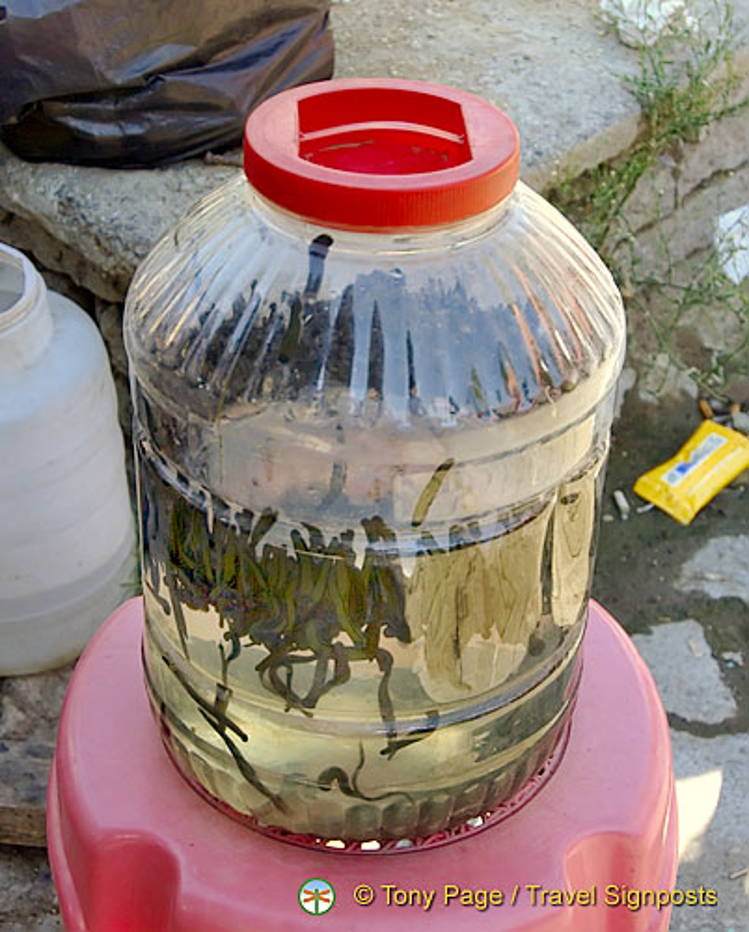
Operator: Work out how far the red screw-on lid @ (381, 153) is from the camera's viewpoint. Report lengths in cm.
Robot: The depth is 77.5 cm.
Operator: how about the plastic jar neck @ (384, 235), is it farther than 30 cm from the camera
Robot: Yep.
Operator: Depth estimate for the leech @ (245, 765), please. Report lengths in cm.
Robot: It's about 85.1 cm away.
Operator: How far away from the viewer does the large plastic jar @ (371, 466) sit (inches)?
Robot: It's about 30.6 in away.
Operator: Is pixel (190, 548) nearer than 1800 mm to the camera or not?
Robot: Yep.
